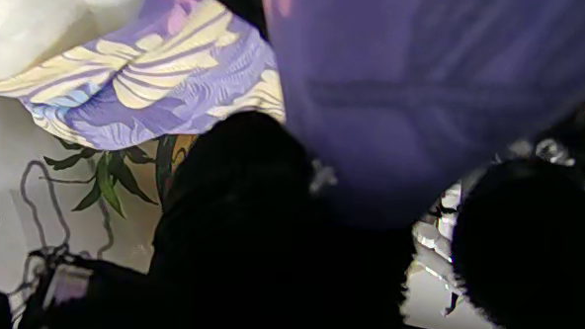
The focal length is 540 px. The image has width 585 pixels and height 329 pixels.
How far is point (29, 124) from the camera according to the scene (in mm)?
863

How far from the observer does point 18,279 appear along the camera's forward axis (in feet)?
2.64

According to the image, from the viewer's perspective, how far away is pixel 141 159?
110.1 centimetres

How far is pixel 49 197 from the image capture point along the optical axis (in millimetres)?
893

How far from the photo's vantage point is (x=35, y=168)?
876mm

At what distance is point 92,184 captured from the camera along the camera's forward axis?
0.98m

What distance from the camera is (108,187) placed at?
3.313 feet
